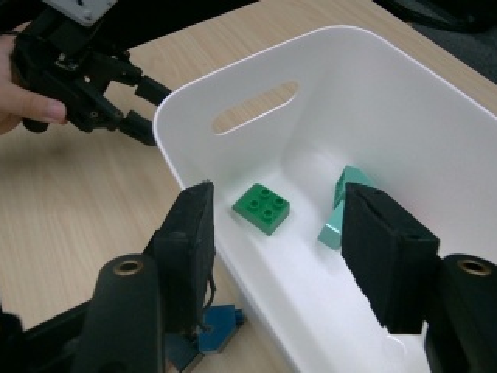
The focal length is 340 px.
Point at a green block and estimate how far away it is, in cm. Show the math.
Position in the image: (260, 205)
Edge pixels: (245, 194), (282, 221)
Span in pixels = sqrt((282 - 245)^2 + (221 - 194)^2) = 46 px
Actual span ≈ 4.2 cm
Depth = focal length * actual span / span in pixels = 340 * 4.2 / 46 = 31.0 cm
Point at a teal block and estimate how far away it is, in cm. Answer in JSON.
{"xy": [331, 232], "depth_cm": 29.4}
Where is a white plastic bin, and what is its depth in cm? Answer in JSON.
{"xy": [375, 117], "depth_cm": 28.5}
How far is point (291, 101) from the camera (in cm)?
29.8
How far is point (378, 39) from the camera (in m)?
0.247
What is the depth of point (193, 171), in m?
0.276
